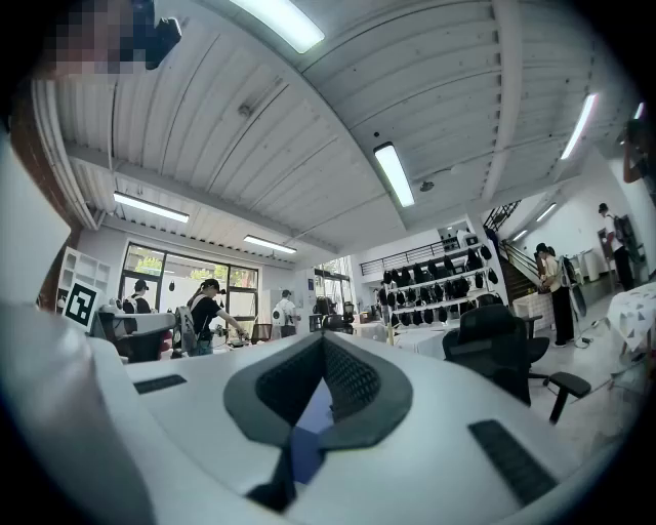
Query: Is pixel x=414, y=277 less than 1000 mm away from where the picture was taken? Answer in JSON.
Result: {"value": false}
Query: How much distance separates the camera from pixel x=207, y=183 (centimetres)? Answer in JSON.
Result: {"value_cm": 171.8}
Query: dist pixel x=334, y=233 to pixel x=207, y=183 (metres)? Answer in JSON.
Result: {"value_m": 2.650}
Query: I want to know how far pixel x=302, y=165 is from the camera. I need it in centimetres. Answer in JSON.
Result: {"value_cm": 176.6}
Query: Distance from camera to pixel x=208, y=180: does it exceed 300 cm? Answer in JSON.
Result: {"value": false}
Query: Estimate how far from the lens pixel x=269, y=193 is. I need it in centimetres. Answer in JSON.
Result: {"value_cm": 214.8}
